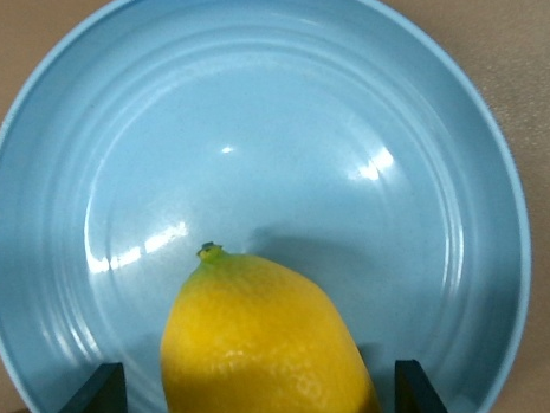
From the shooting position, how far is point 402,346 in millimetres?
165

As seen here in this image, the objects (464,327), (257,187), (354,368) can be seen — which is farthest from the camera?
(257,187)

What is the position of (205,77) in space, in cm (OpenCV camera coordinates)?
(-2.7, -4.9, 17.6)

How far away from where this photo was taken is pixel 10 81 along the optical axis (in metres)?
0.20

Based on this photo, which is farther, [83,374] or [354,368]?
[83,374]

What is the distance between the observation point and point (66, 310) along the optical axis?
0.619ft

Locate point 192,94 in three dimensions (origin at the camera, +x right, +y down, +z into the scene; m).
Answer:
(-0.032, -0.044, 0.178)

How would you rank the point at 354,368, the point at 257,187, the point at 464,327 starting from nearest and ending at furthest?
the point at 354,368 < the point at 464,327 < the point at 257,187

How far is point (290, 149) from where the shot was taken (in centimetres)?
17.3

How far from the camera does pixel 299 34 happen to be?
0.16 meters

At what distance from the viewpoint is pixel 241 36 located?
0.553 ft

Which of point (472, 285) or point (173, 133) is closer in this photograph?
point (472, 285)

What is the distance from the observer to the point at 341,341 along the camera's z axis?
0.444ft

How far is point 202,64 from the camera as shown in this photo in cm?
17.5

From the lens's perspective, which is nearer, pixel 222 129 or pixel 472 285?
pixel 472 285

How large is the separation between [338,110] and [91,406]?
0.402ft

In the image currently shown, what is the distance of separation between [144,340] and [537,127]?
171 mm

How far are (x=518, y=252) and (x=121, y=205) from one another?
0.484 ft

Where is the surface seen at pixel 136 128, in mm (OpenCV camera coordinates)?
(-55, -31, 183)

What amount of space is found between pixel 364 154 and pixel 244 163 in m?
0.05

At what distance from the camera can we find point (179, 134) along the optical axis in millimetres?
181

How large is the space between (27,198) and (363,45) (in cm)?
14.1
